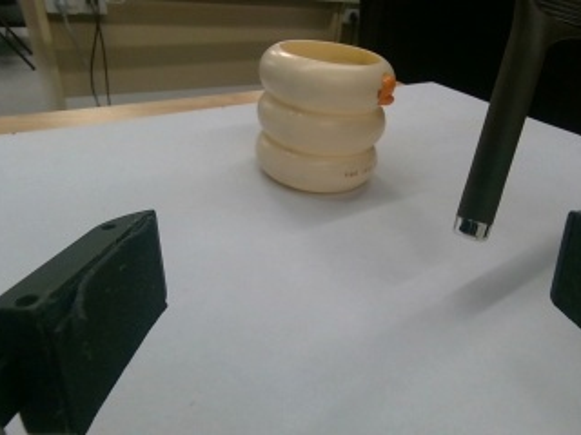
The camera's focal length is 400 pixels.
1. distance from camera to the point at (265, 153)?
31.4 cm.
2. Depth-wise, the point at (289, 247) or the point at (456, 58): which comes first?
The point at (289, 247).
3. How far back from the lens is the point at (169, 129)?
39.5 cm.
